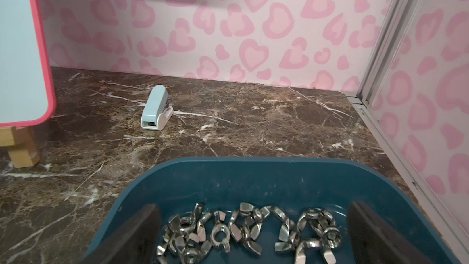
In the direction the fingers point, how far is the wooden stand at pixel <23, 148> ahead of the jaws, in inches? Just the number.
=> 4.8
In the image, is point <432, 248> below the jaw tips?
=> yes
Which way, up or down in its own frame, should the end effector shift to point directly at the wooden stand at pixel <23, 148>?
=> down
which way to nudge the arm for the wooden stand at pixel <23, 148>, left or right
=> left
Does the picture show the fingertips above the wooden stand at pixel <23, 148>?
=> no
